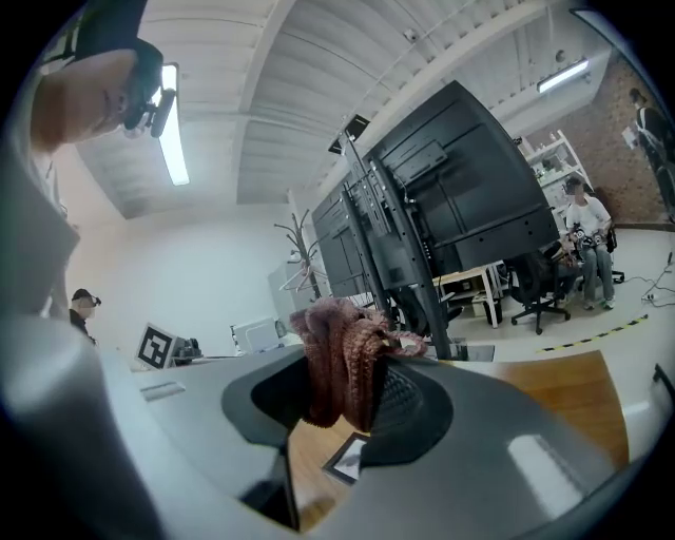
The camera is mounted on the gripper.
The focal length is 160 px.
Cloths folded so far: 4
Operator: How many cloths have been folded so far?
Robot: So far, 4 cloths have been folded.
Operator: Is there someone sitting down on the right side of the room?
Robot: Yes, a person in a white top is sitting there.
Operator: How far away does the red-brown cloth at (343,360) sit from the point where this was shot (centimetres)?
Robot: 8.0cm
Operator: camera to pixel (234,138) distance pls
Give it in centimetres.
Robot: 112.2cm
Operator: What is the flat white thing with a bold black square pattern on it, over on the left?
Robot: A printed square marker
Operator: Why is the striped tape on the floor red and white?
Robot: The striped tape on the floor is actually yellow and black.
